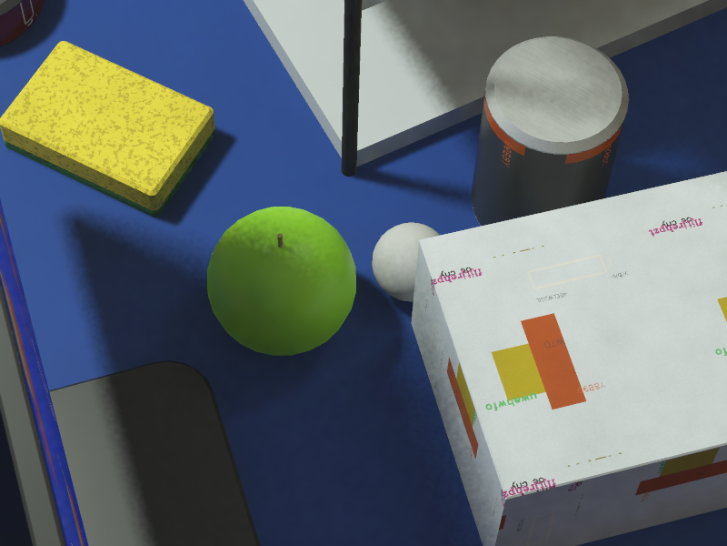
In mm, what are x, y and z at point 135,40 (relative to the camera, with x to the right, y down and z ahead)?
(-136, -139, 1063)

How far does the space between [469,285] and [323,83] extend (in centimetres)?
20.4

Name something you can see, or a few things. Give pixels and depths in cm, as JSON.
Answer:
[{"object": "can", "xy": [547, 129], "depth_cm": 90.4}]

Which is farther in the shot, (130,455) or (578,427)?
(130,455)

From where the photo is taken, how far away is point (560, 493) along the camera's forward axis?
2.748 ft

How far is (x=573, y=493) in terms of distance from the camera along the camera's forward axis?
84.3 cm

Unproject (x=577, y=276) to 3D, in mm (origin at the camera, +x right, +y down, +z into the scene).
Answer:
(106, 2, 885)

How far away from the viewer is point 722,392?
854 millimetres

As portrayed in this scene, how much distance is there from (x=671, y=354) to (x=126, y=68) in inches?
14.99

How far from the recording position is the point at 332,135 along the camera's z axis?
1.022 meters

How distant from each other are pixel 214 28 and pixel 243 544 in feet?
1.094

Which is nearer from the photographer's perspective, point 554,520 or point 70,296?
point 554,520

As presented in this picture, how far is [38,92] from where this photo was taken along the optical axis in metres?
1.011

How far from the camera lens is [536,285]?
882 millimetres

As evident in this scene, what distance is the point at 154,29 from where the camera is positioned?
1.068 m

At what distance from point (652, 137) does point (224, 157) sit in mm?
249

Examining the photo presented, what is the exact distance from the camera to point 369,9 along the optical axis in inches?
41.65

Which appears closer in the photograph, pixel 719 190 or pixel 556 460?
pixel 556 460
